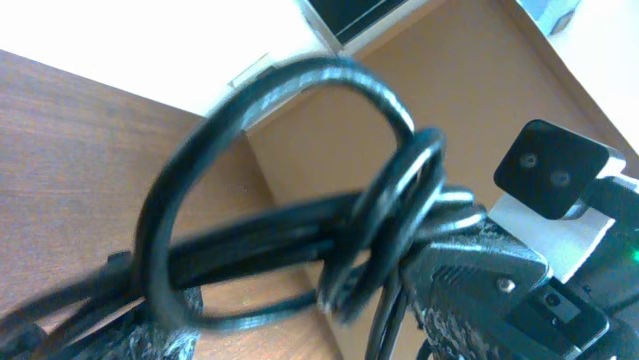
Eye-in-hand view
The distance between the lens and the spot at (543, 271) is 15.1 centimeters.
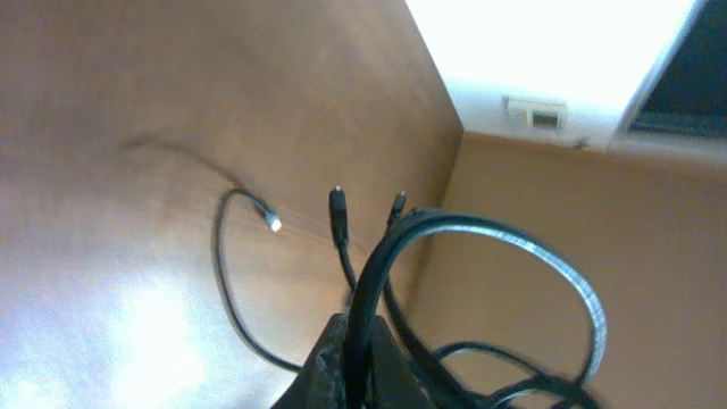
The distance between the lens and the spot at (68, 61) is 23.4 centimeters.
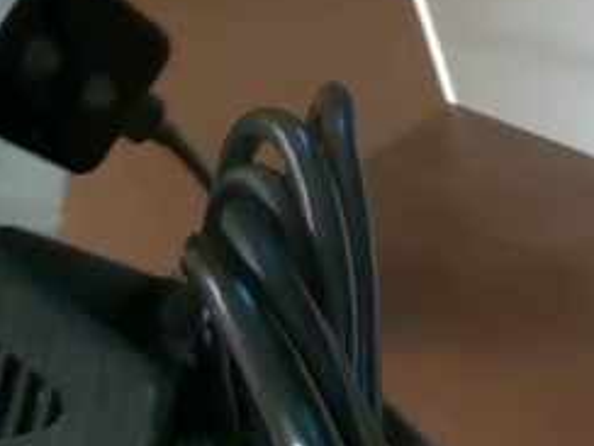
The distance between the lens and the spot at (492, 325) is 73.6 centimeters.
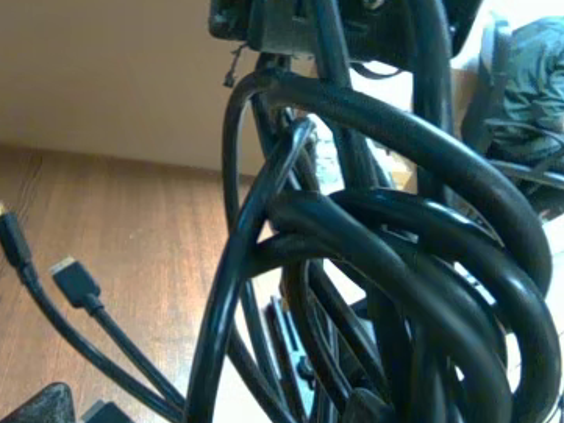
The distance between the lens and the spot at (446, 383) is 8.5 centimeters.
